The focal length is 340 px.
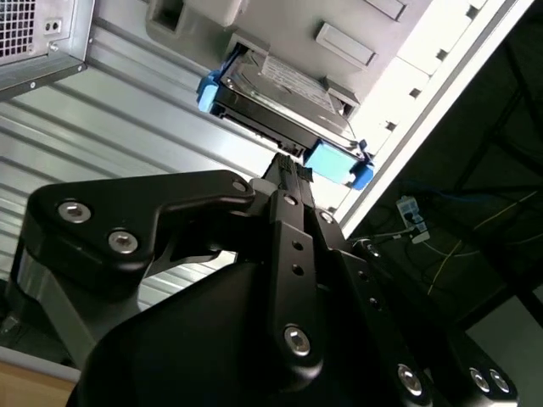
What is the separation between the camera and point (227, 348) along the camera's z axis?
65 millimetres

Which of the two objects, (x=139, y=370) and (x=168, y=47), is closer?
(x=139, y=370)

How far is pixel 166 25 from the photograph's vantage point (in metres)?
0.276

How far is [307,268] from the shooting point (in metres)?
0.087

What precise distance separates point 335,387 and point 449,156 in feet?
4.344

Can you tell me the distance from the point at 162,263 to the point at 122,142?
12.66 inches

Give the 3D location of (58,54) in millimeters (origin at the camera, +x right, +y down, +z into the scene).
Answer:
(-190, -132, 297)

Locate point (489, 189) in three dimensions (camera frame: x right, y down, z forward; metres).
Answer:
(0.702, -0.039, 1.063)

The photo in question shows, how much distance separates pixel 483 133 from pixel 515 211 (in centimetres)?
37.9

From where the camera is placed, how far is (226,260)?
462 mm

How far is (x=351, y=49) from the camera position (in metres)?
0.302

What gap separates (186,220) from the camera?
9.8cm

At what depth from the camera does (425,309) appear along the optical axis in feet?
0.325

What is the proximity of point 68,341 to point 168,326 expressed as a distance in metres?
0.023

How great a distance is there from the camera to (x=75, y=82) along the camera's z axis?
13.46 inches

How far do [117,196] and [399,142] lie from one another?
34.0 cm

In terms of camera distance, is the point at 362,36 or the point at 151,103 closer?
the point at 362,36

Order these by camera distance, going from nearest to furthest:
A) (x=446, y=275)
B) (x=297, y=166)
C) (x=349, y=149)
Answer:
(x=297, y=166)
(x=349, y=149)
(x=446, y=275)

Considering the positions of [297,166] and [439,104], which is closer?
[297,166]

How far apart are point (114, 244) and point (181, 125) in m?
0.314

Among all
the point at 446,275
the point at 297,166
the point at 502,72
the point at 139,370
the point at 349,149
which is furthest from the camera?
the point at 446,275

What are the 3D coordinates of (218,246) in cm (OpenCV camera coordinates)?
(-1.7, 1.4, 10.8)

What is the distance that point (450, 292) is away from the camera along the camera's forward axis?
1.531 metres
